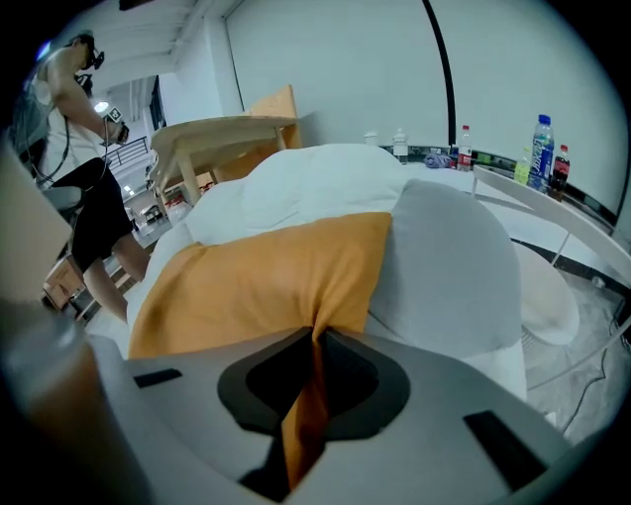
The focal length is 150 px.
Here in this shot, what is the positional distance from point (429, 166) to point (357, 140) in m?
0.537

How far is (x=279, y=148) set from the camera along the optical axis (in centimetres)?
83.0

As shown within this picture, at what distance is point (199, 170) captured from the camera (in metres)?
0.992

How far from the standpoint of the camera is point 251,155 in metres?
1.088

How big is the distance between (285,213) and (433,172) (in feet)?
2.437

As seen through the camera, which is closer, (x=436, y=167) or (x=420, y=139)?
(x=436, y=167)

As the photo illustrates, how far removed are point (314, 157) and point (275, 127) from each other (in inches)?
27.68

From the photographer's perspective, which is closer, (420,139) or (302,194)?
(302,194)

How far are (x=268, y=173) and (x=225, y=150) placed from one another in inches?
22.42

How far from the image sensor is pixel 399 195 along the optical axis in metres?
0.222

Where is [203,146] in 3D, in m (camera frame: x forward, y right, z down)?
(0.476, -0.471, -0.445)

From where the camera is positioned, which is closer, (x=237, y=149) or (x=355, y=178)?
(x=355, y=178)

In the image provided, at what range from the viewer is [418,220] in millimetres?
168

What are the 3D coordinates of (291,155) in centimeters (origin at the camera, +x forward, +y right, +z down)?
(37.0, -6.5, -26.2)

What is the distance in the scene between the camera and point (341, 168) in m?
0.297

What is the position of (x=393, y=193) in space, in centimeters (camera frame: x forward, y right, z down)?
(23.0, 13.2, -10.0)

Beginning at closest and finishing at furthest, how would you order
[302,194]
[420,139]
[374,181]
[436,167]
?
[374,181], [302,194], [436,167], [420,139]

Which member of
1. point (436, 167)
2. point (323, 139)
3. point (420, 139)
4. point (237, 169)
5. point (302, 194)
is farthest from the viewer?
point (237, 169)

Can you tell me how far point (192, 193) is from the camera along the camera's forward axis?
49.4 centimetres

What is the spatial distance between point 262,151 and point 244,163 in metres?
0.274

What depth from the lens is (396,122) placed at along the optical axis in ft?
2.261

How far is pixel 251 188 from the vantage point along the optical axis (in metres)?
0.408

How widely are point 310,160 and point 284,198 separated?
11.3cm
